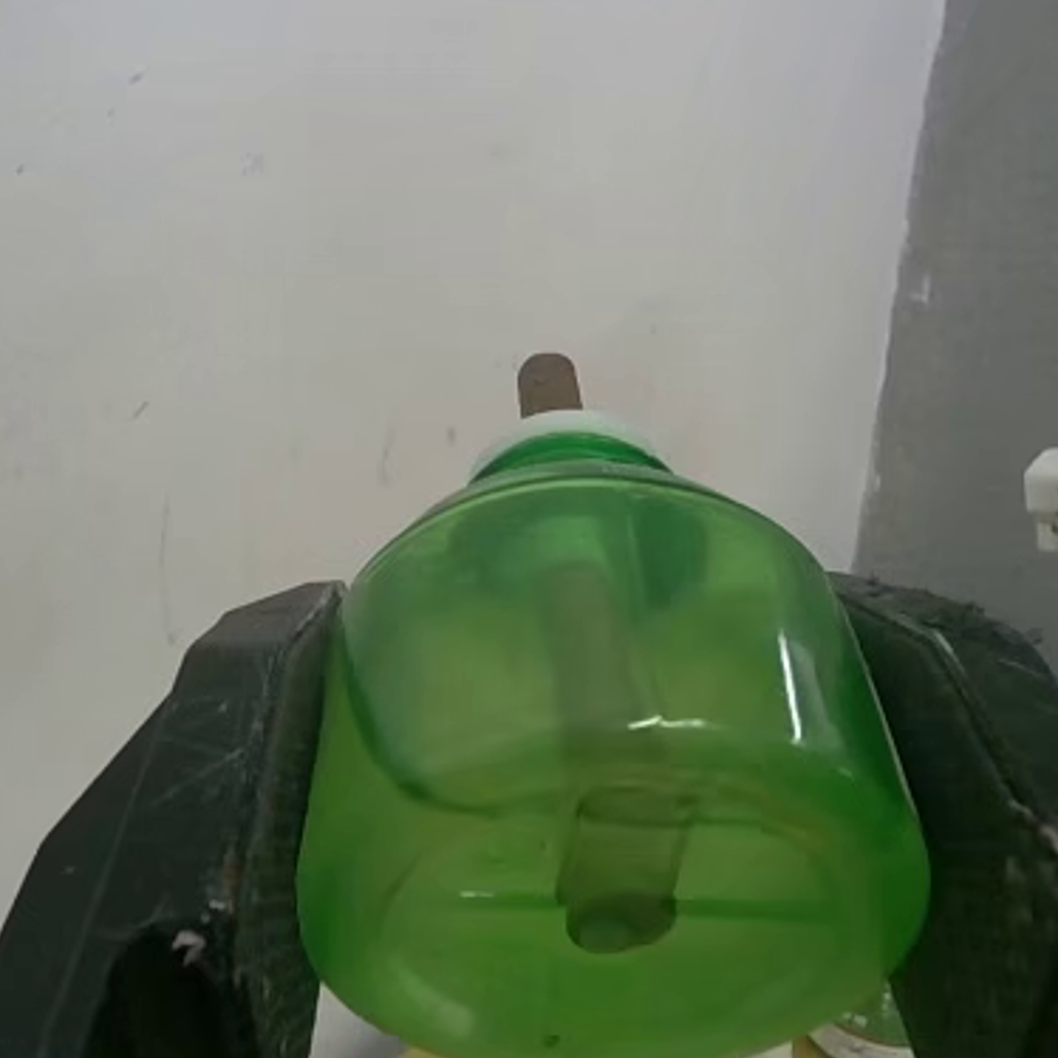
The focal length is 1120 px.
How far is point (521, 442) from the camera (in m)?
0.109
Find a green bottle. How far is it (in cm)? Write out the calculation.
Position in the image: (612, 841)
Edges: (326, 707), (905, 794)
Size in the image = √((905 − 326)² + (794 − 707)²) = 585 px
True size ≈ 3.8 cm
Distance from the camera = focal length × true size / size in the image = 1120 × 3.8 / 585 = 7.3 cm
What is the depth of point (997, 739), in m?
0.068
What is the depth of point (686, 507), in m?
0.083
